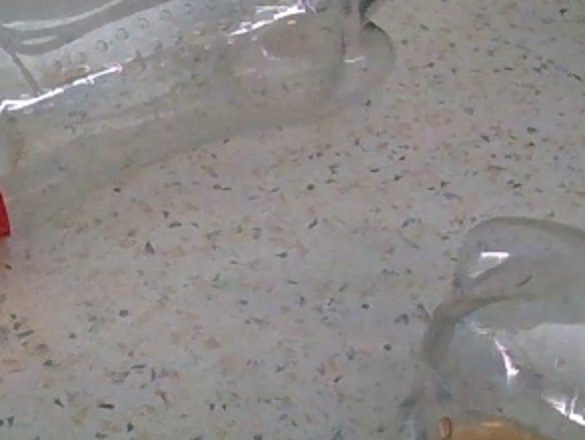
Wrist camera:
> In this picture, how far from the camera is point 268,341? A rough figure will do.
Close to 8 inches.
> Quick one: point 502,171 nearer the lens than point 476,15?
Yes.
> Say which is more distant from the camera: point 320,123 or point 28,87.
Point 320,123 sits farther back.
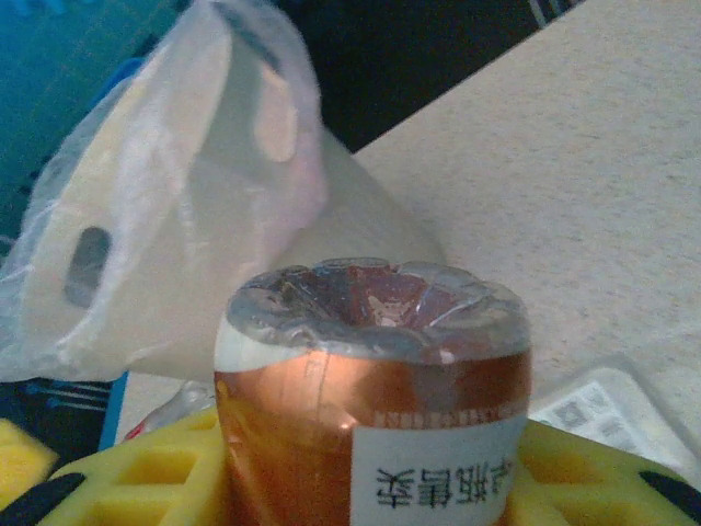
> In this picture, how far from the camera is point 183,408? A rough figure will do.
Close to 23 inches.
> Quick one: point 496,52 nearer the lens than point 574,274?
No.
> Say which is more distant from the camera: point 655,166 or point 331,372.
Point 655,166 sits farther back.
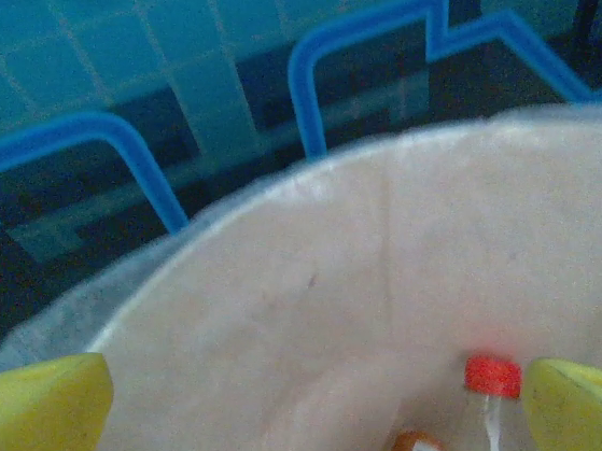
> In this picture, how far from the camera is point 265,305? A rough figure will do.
Close to 7 inches.
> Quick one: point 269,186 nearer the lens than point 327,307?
Yes.
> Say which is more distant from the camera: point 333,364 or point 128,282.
Point 333,364 sits farther back.
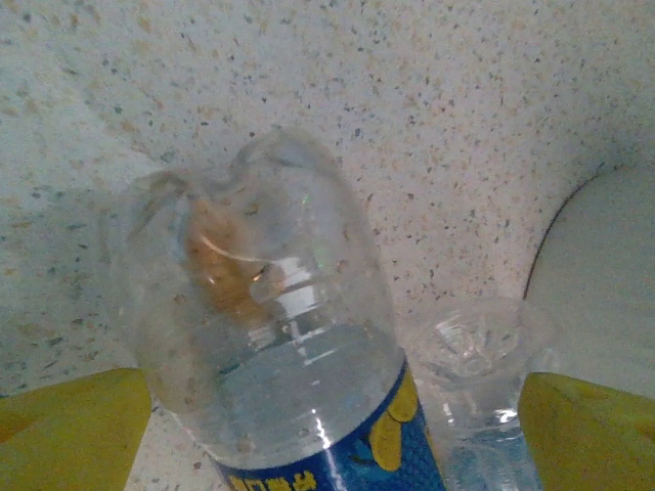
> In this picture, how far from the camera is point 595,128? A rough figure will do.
Close to 10 inches.
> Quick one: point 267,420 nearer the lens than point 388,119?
Yes.
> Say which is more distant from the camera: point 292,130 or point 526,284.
Point 526,284 sits farther back.
